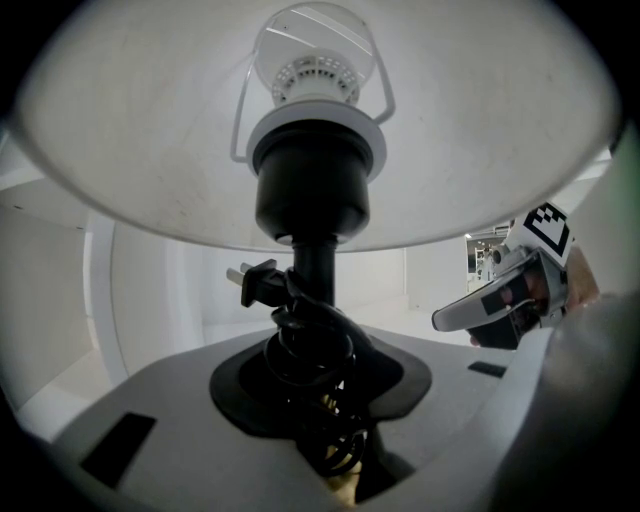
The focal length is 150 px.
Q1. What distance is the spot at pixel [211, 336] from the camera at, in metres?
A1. 0.224 m

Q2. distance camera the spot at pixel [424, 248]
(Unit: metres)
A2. 0.512 m

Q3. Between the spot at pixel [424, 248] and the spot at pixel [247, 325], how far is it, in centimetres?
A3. 61.9 cm

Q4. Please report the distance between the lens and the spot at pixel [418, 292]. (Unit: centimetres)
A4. 52.5 cm

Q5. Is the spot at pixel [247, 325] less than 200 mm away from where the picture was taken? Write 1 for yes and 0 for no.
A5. 0

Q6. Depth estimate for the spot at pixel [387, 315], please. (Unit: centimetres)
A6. 48.5 cm

